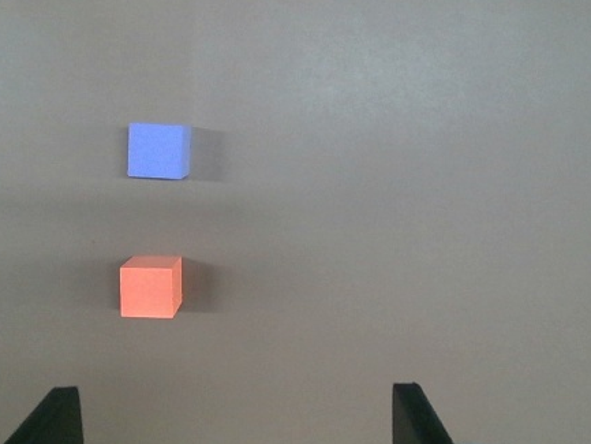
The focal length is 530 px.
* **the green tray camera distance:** No green tray in view
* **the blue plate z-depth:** Not found
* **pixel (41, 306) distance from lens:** 68.2 centimeters
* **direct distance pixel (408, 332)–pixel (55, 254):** 46.8 centimeters
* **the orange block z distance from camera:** 61.9 centimeters
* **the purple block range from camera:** 58.9 centimeters
